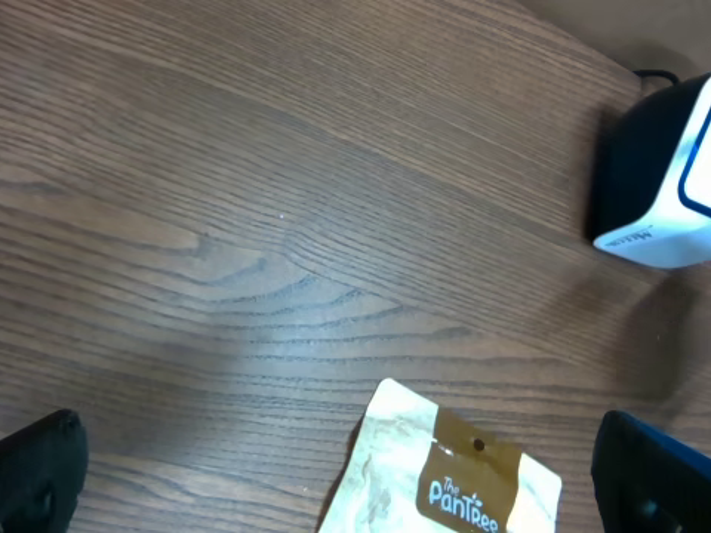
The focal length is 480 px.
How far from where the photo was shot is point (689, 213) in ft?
1.080

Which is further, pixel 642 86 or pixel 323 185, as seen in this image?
pixel 642 86

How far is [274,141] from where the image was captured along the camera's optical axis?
29.0 cm

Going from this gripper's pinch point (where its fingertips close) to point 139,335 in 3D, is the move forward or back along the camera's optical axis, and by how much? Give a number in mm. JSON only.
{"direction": "forward", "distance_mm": 155}

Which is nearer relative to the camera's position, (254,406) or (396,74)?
(254,406)

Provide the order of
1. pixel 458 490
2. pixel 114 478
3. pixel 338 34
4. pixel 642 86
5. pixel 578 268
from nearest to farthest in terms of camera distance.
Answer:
pixel 114 478, pixel 458 490, pixel 338 34, pixel 578 268, pixel 642 86

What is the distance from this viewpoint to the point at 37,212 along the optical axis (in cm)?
23.7

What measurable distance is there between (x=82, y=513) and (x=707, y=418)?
0.464 metres

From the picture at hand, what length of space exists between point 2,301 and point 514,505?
31.5 cm

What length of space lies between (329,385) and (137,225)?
0.467 feet

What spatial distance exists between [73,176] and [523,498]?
1.079 ft

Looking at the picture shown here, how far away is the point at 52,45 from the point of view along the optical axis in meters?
0.248

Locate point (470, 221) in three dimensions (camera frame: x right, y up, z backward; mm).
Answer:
(79, 31, -339)

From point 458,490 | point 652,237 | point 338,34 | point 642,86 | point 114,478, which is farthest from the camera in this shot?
point 642,86

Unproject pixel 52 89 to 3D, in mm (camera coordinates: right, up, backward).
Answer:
(-161, 94, -246)

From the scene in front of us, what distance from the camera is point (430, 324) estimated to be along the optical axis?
1.044 ft

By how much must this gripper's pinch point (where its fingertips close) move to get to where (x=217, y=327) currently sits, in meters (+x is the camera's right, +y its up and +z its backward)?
(-0.072, 0.000, -0.171)

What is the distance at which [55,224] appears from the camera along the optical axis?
24.0 cm

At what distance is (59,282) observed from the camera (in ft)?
0.780

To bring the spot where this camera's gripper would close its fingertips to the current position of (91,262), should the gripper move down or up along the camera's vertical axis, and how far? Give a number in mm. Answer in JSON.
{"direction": "up", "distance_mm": 36}

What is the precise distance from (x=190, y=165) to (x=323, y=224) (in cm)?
8.5

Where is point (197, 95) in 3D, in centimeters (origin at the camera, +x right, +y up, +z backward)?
(-9.2, 10.0, -27.5)

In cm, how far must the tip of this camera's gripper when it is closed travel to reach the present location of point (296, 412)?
19.2

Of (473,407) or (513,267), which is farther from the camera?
(513,267)

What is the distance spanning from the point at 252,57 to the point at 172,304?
0.514 feet

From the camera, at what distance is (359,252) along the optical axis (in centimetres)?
30.4

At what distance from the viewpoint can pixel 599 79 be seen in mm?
403
